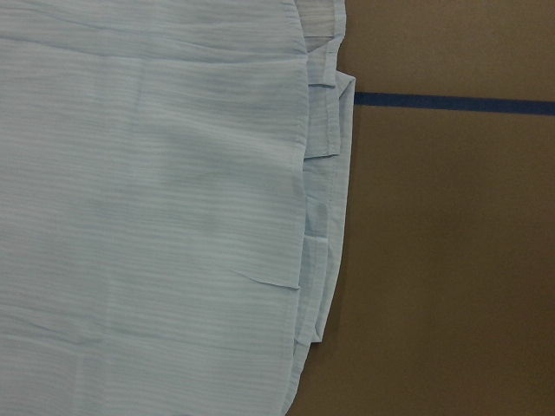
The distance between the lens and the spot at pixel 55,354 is 33.5 cm.
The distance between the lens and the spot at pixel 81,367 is 33.1 cm.
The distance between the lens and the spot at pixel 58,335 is 33.6 cm.
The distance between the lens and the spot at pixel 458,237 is 29.0 cm.
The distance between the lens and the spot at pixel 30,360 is 33.8 cm.
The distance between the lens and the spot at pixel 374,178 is 30.2 cm.
